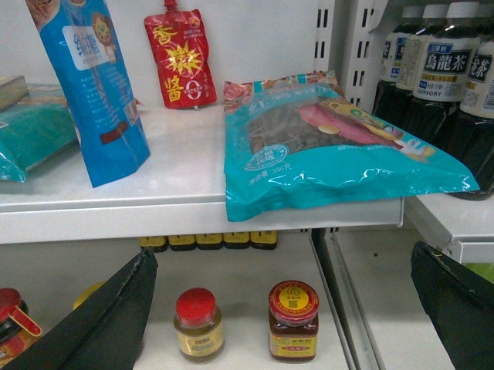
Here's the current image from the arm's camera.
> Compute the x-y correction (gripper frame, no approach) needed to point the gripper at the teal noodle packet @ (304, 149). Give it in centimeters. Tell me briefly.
You'd move 3.8 cm to the right and 3.8 cm down.
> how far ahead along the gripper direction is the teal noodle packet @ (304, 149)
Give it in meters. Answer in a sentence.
Ignoring sideways offset, the teal noodle packet @ (304, 149) is ahead of the fingertips along the gripper's axis by 0.185 m.
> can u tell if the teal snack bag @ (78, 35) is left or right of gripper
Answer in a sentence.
Relative to my fingers, the teal snack bag @ (78, 35) is on my left.
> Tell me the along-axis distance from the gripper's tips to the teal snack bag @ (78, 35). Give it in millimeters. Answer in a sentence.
Counting only the direction the gripper points, the teal snack bag @ (78, 35) is ahead of the jaw tips by 211 mm.
